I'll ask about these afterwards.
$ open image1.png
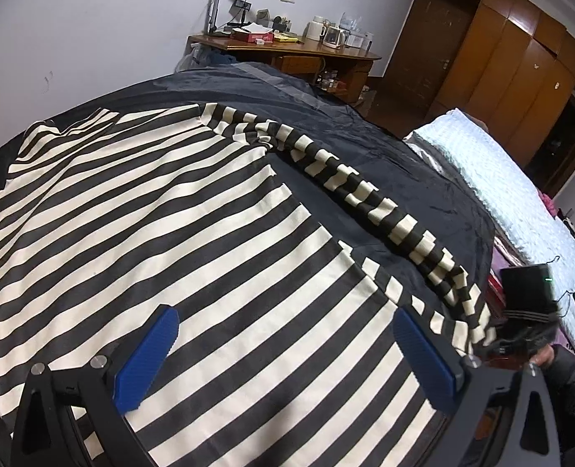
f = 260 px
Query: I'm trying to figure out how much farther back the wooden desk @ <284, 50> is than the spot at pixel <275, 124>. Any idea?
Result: 95.7 centimetres
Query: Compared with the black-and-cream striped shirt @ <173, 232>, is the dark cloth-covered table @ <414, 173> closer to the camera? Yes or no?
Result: No
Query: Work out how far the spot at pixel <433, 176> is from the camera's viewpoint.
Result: 39.1 centimetres
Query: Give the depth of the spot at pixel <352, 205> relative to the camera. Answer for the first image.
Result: 28.6 centimetres
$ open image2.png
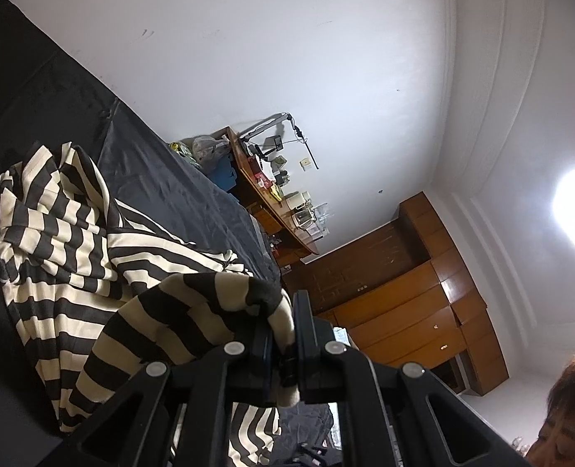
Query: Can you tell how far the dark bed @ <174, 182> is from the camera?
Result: 43.2 centimetres
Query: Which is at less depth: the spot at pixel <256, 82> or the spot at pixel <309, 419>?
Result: The spot at pixel <309, 419>
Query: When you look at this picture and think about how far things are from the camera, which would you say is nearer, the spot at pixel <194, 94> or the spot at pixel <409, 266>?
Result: The spot at pixel <194, 94>
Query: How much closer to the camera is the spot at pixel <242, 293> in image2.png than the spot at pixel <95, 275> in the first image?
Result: 7.2 centimetres
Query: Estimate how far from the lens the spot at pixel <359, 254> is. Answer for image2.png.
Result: 440.0 centimetres
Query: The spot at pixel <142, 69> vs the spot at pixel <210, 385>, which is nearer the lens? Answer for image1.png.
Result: The spot at pixel <210, 385>
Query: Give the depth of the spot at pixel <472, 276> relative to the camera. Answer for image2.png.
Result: 311.7 centimetres
